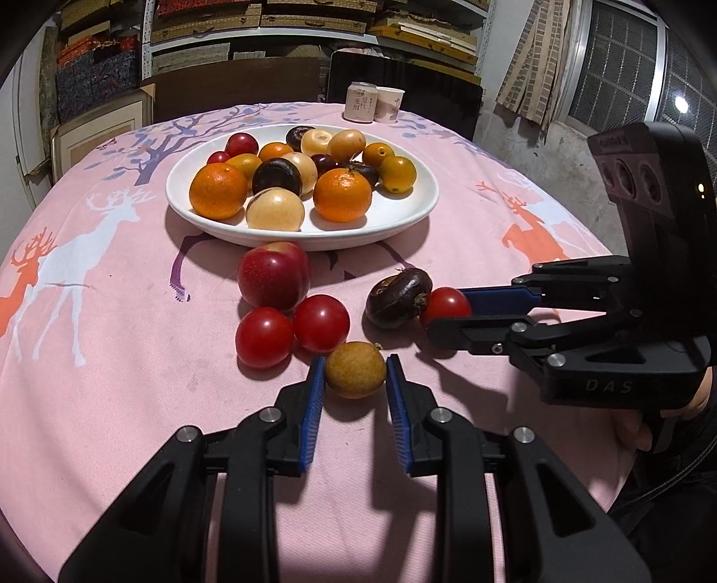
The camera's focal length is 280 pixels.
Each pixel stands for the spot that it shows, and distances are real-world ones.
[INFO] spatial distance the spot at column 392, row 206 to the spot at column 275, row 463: 231 mm
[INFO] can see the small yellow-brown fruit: Y
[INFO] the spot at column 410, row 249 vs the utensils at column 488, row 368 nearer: not in view
